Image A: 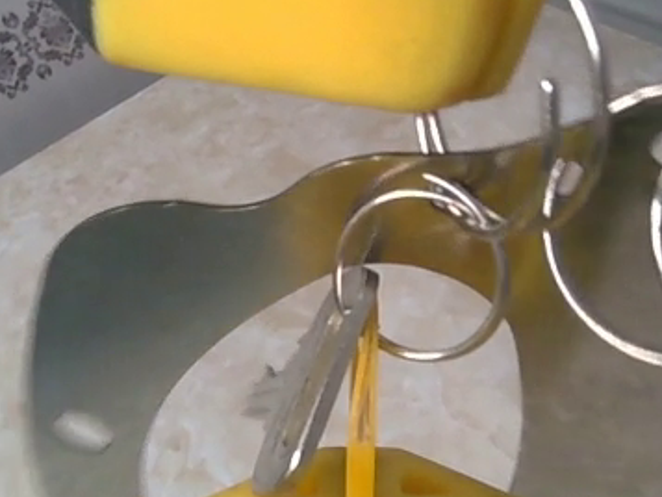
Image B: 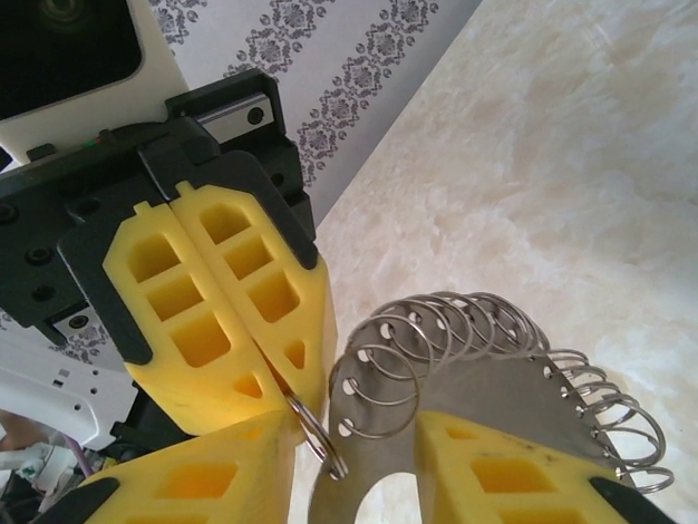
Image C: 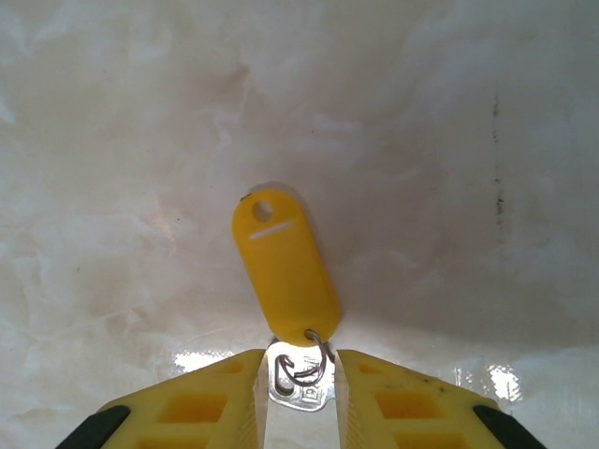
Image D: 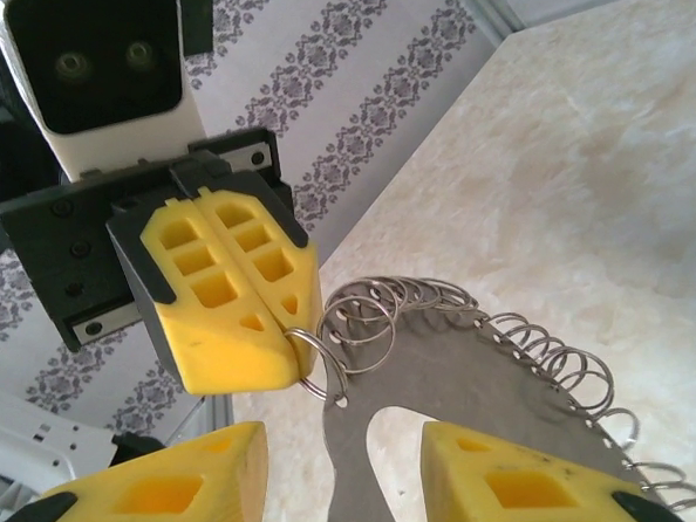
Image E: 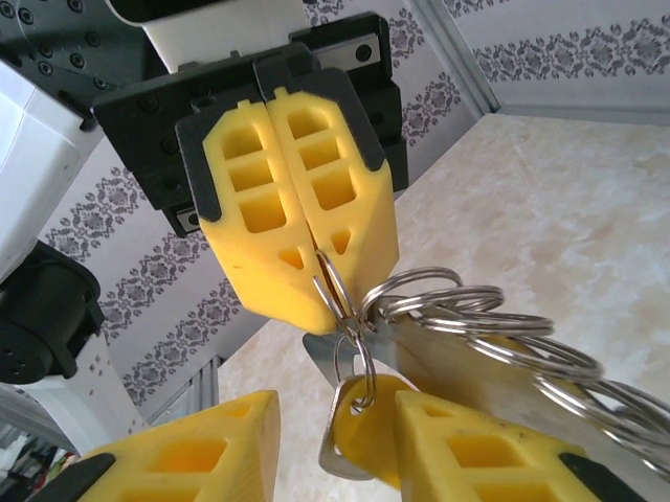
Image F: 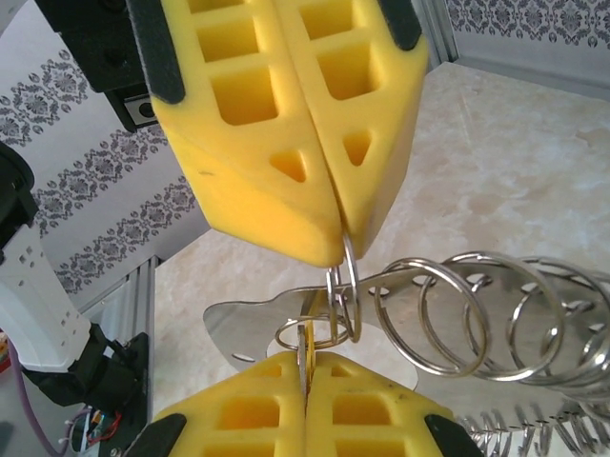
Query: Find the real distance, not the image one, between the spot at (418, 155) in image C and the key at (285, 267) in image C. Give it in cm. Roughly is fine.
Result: Around 5 cm
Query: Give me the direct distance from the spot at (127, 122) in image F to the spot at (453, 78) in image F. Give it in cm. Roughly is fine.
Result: Around 67 cm
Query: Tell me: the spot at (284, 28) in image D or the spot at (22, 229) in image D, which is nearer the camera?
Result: The spot at (22, 229) in image D
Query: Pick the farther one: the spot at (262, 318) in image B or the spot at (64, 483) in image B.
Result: The spot at (64, 483) in image B
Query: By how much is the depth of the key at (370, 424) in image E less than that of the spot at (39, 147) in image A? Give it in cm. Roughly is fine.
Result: 63 cm
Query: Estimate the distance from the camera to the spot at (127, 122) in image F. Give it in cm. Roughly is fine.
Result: Around 13 cm
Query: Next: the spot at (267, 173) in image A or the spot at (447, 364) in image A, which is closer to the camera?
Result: The spot at (447, 364) in image A
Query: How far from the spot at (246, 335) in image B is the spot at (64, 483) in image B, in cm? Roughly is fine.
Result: Around 145 cm
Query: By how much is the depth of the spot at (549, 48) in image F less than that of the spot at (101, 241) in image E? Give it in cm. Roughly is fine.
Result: 16 cm
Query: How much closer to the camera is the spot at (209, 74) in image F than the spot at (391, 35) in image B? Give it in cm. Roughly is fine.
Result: 61 cm
